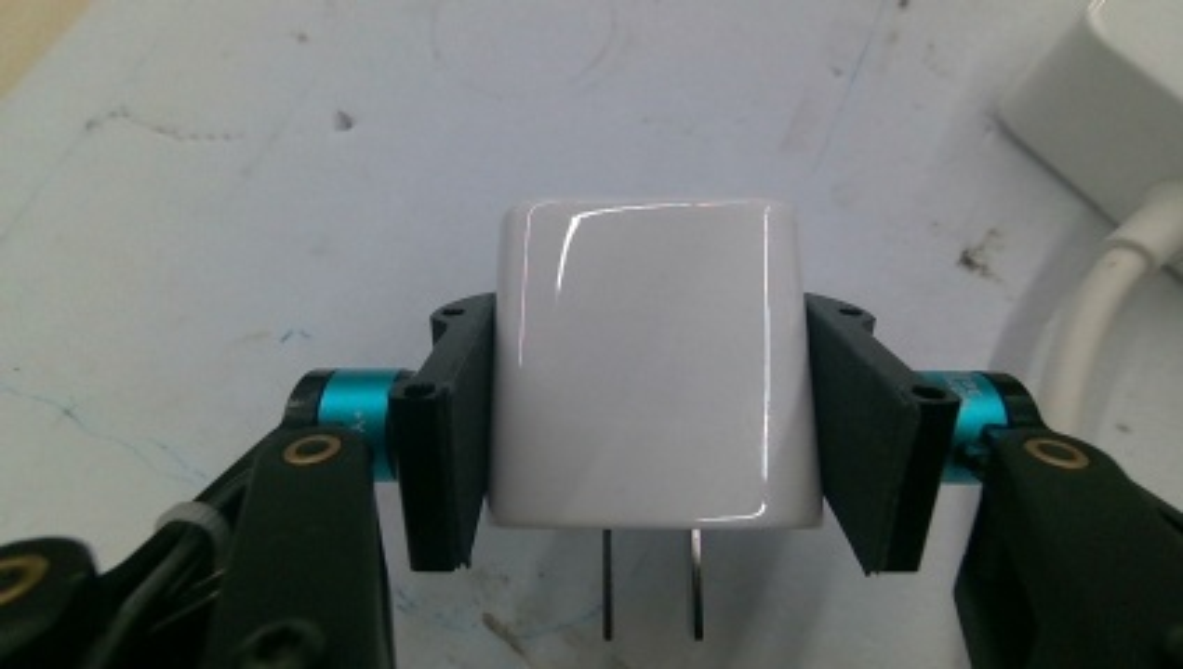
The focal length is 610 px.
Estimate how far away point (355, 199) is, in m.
0.149
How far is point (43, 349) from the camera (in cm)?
14.1
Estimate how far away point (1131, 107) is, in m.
0.118
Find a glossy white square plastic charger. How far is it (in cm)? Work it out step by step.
Pixel: (654, 397)
Opposite edges: (498, 365), (807, 365)
Apparent size = 807 − 498 = 309 px
Real size ≈ 4.1 cm
Depth = focal length × real size ÷ apparent size = 610 × 4.1 ÷ 309 = 8.1 cm
